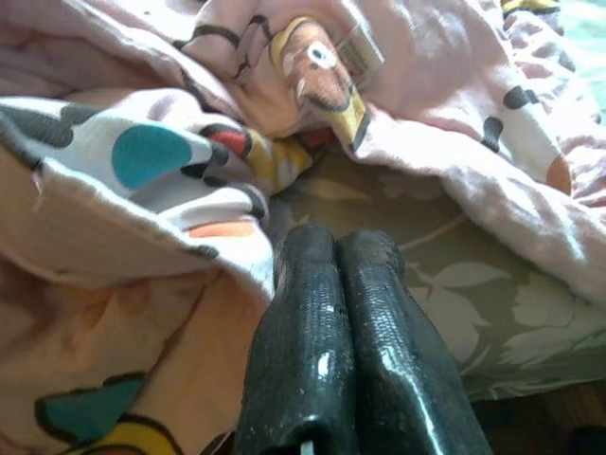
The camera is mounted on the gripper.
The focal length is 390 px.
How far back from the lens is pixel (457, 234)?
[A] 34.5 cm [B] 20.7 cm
B
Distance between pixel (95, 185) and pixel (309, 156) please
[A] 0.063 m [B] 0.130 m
B
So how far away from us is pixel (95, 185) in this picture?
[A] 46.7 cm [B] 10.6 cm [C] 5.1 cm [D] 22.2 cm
B
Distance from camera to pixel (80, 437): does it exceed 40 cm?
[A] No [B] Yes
A
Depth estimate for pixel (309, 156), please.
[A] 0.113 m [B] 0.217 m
B
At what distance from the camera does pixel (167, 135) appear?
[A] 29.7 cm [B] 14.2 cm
B
